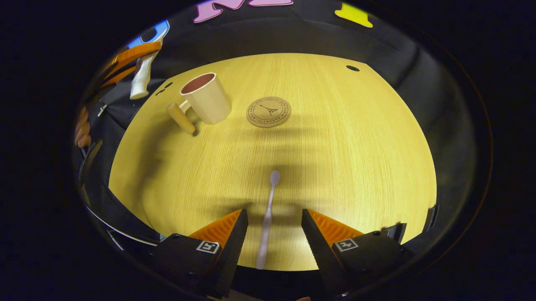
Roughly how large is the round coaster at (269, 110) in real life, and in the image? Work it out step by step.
Real size ≈ 8.8 cm
Edge pixels: (246, 112), (290, 112)
Apparent size = 290 − 246 = 44 px
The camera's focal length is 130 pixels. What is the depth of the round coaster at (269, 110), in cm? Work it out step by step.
Depth = focal length × real size / apparent size = 130 × 8.8 / 44 = 26.0 cm
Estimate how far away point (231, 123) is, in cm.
25.4
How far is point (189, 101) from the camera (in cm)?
19.8
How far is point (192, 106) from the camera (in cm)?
21.2
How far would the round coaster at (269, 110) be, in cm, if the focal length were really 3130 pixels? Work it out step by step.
Depth = focal length × real size / apparent size = 3130 × 8.8 / 44 = 626.0 cm
